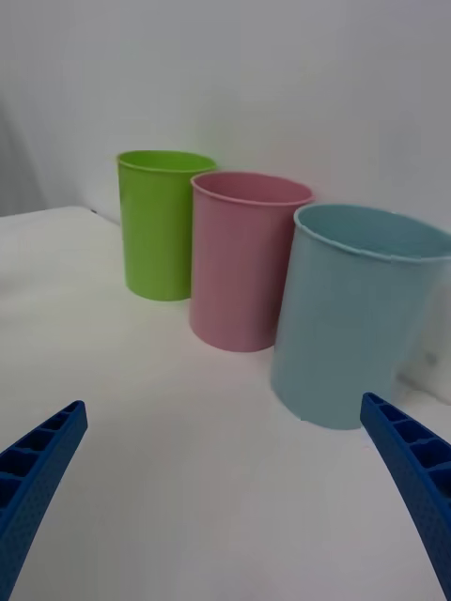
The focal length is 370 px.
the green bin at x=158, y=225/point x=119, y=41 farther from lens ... Point x=119, y=41
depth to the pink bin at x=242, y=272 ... 0.472 metres
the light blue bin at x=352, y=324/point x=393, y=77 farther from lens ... Point x=393, y=77
